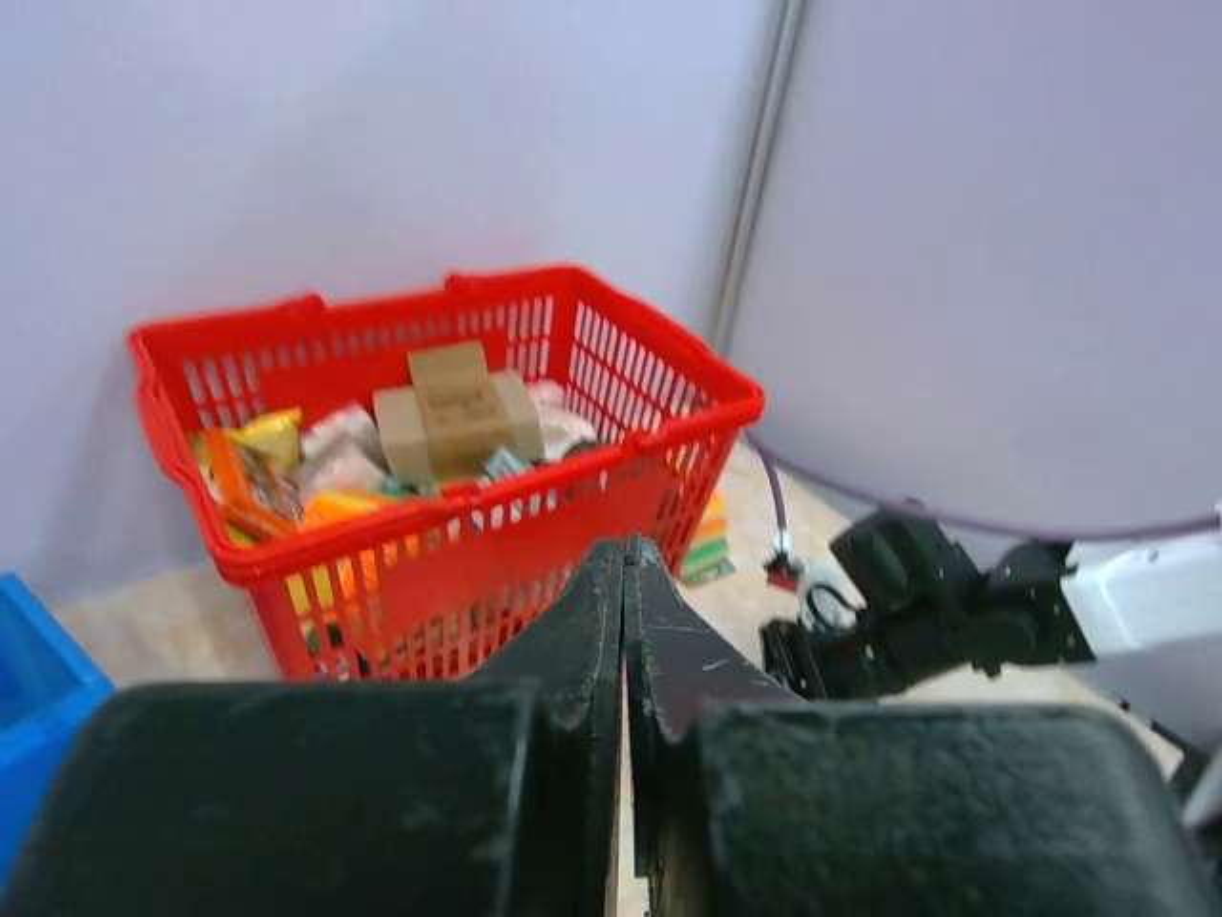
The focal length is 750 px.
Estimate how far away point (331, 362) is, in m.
0.710
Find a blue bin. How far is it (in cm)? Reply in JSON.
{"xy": [52, 669], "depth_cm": 52.4}
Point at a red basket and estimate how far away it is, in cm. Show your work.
Location: (413, 591)
Edge pixels: (196, 512), (736, 433)
Span in the image = sqrt((736 - 196)**2 + (512 - 433)**2) = 546 px
Physical span ~ 41.6 cm
Depth = focal length * physical span / span in the image = 750 * 41.6 / 546 = 57.1 cm
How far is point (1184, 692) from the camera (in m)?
0.733
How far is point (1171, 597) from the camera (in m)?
0.400
